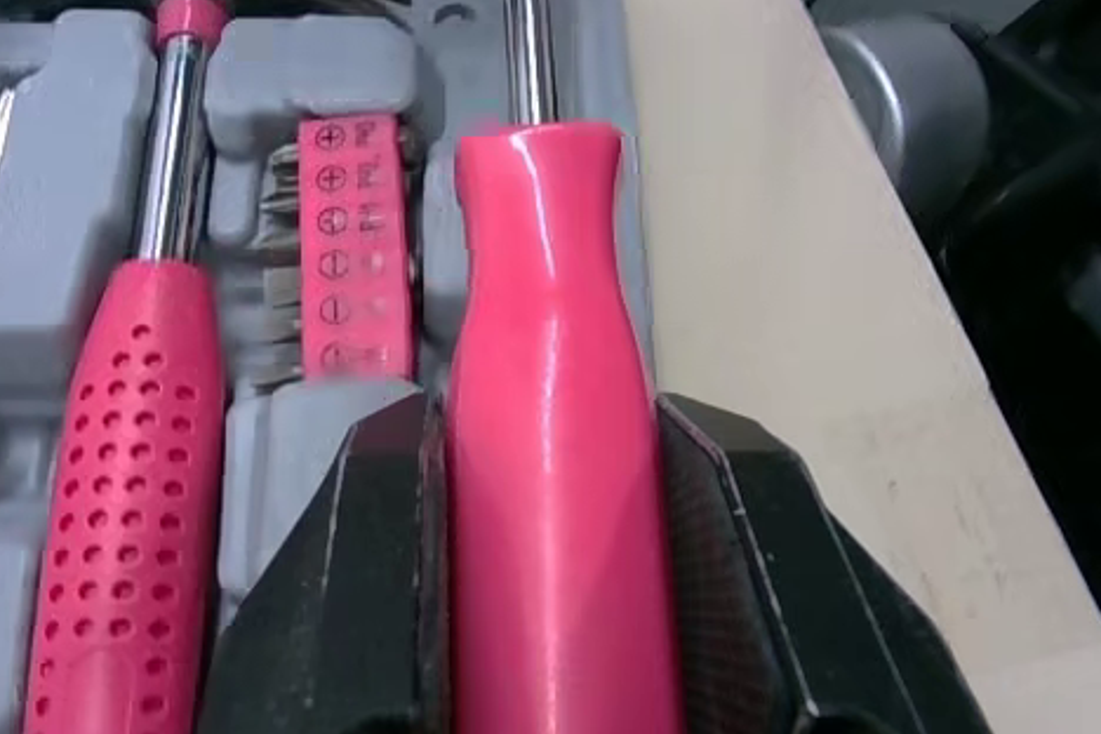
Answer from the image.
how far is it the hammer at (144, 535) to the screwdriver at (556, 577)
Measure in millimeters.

60 millimeters

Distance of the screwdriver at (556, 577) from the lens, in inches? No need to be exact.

Its depth is about 3 inches.

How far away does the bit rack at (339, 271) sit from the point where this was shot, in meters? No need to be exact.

The bit rack at (339, 271) sits about 0.13 meters away.

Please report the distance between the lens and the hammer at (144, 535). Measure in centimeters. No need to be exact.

11 centimeters from the camera.

